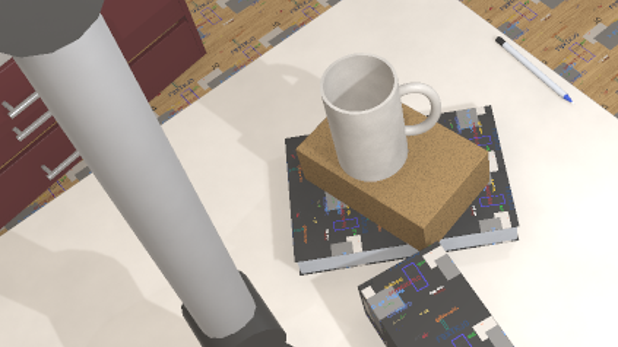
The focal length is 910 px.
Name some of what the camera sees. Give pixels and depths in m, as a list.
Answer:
- box (414,190): 0.866 m
- mug (374,130): 0.813 m
- pen (533,69): 1.019 m

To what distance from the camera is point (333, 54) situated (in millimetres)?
1092

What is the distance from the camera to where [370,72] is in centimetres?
84.5

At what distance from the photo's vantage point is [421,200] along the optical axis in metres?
0.858

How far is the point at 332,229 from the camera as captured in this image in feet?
3.029

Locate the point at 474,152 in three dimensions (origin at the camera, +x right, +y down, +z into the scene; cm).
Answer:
(16.1, -2.1, 87.7)

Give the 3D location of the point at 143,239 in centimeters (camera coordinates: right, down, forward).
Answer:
(-10.3, 4.2, 58.5)

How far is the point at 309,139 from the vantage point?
0.921 m

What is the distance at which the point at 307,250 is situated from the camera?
915 millimetres

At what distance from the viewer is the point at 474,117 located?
969 millimetres

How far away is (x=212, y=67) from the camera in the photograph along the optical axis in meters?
1.948

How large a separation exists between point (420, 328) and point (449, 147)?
0.186 m
